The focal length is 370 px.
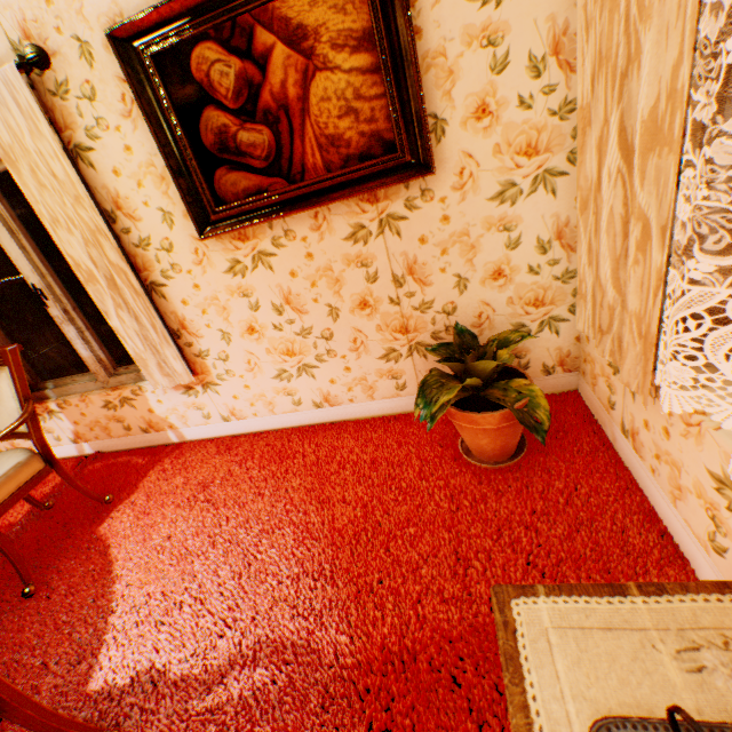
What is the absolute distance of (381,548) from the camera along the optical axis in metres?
1.79

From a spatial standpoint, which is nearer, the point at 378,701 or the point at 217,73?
the point at 378,701

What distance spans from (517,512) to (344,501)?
0.93 meters

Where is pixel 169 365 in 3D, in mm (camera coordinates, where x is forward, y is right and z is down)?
(2641, -1415, -4)

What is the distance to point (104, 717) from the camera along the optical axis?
1.50m

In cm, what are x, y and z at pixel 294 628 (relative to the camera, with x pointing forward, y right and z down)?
(158, -31, 114)

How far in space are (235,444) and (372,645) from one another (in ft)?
6.23

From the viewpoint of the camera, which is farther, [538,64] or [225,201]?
[225,201]

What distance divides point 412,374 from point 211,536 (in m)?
1.61

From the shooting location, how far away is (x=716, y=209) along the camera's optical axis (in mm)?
1358

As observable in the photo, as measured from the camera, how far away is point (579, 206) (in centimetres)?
161

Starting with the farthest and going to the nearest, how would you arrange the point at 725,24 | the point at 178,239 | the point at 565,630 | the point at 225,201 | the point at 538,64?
the point at 178,239 > the point at 225,201 > the point at 538,64 > the point at 725,24 > the point at 565,630

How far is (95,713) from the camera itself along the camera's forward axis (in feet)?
4.89

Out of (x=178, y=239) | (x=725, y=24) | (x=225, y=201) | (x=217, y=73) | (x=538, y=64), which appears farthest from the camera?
(x=178, y=239)

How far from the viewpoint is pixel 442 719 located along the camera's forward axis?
122cm

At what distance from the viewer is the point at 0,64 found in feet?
6.29

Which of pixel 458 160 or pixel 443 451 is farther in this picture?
pixel 443 451

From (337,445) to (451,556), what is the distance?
112 cm

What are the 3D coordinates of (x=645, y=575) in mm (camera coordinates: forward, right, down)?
(1406, 1074, 806)

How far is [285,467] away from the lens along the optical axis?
2.52 meters

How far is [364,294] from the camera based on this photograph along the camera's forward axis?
2.29 m

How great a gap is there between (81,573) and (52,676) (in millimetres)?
599

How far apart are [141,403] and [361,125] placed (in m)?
2.65
